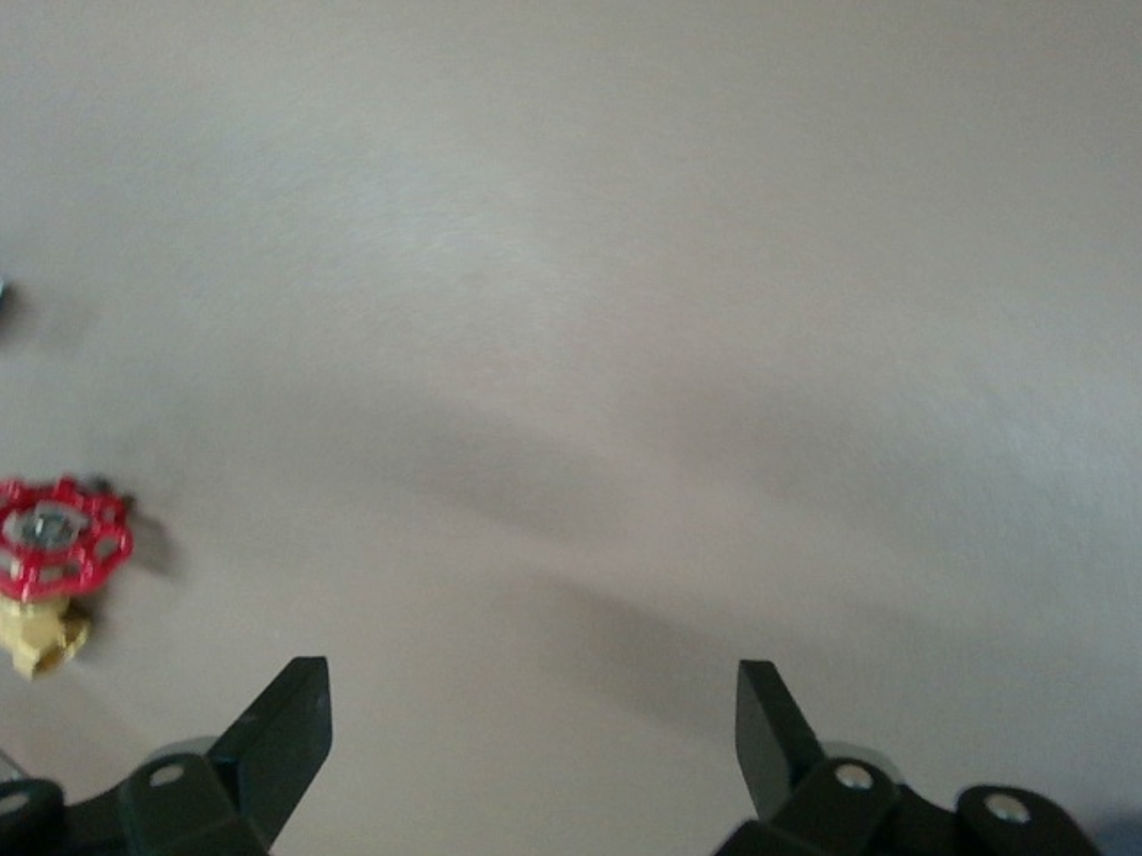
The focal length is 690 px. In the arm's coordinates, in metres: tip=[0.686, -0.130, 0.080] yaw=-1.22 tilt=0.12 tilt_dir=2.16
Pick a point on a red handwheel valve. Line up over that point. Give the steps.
Red handwheel valve: at (65, 535)
Spot straight below the gripper: (575, 582)
Error right in the image ≈ -0.178 m
Error up in the image ≈ 0.020 m
Image right, in the arm's axes = (cos(yaw), sin(yaw)) = (cos(-1.22), sin(-1.22)) = (0.344, -0.939)
Image up, in the arm's axes = (-sin(yaw), cos(yaw)) = (0.939, 0.344)
Move = error right × image right + error up × image up = -0.178 × (0.344, -0.939) + 0.020 × (0.939, 0.344) = (-0.042, 0.174) m
Target = tip + move = (0.686, -0.130) + (-0.042, 0.174) = (0.644, 0.044) m
Distance to move = √((-0.042)² + 0.174²) = 0.179 m
Already lined up (within 0.02 m)? 0.179 ≥ 0.02, so no
